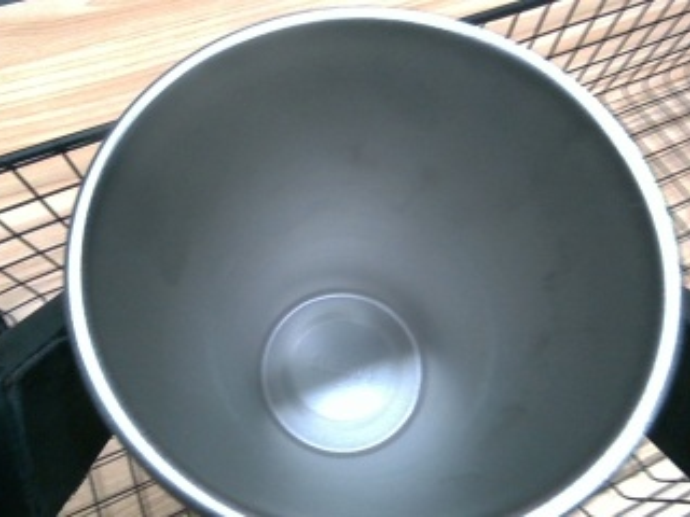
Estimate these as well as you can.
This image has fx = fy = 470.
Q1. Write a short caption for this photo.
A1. Looking down into a metal cup

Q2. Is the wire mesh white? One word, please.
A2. Black

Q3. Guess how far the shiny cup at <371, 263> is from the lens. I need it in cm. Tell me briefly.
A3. 14.4 centimeters from the camera.

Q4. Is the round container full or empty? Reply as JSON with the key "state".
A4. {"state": "empty"}

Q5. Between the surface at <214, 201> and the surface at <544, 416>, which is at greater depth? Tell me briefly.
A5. The surface at <214, 201> is more distant.

